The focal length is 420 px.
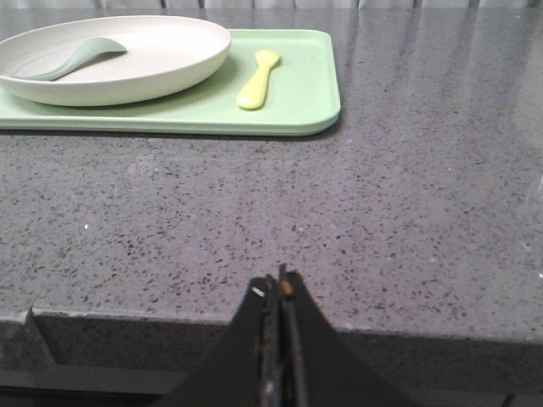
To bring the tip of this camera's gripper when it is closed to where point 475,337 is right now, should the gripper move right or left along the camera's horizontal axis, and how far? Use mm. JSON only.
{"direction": "right", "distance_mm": 78}

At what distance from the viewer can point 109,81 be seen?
0.311 m

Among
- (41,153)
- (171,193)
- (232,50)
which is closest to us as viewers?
(171,193)

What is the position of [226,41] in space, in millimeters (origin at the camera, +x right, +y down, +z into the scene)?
(-41, -150, 412)

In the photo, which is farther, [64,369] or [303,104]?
[303,104]

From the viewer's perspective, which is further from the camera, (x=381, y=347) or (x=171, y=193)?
(x=171, y=193)

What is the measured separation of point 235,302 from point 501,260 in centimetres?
12.5

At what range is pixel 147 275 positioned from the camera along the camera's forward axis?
0.635 feet

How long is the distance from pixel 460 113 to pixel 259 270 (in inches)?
9.08

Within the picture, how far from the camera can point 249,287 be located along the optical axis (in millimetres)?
105

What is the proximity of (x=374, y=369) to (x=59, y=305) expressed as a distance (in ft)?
0.444

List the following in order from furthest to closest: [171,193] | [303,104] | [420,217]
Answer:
[303,104] > [171,193] > [420,217]

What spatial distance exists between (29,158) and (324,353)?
0.907ft

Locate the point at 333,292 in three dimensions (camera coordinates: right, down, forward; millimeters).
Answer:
(28, 43, 183)

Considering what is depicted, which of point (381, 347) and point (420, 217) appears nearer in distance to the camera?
point (381, 347)

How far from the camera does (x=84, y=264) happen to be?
0.656ft

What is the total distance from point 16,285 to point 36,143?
14.8 cm

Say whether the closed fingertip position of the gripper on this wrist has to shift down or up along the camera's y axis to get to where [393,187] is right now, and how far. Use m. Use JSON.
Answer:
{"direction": "up", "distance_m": 0.035}

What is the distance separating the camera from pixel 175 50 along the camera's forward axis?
46.6cm

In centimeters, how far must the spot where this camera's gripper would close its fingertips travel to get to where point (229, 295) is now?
7.0

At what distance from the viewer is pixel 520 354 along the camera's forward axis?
16.6 cm

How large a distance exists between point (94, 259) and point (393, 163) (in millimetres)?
186

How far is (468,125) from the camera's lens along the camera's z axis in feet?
1.034

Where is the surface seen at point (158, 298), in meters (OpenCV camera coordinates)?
(-0.048, 0.045, 0.182)

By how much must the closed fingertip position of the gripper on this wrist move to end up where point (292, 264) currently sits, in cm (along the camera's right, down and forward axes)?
(0.8, 0.1, 8.1)

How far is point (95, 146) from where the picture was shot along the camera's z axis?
11.76 inches

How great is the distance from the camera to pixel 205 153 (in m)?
0.289
